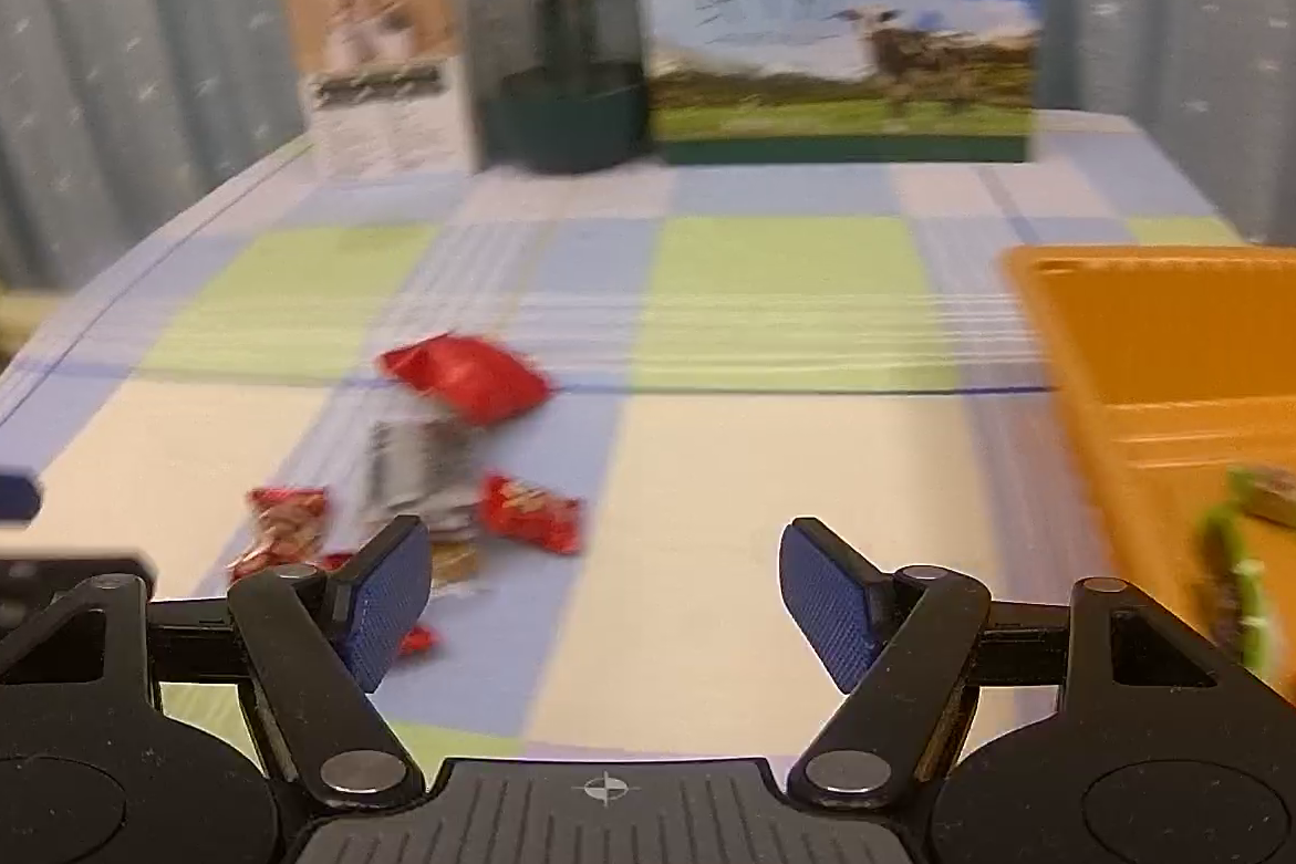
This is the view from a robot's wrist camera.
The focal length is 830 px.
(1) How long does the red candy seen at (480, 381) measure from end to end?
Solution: 58 mm
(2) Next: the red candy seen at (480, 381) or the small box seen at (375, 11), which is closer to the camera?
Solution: the red candy
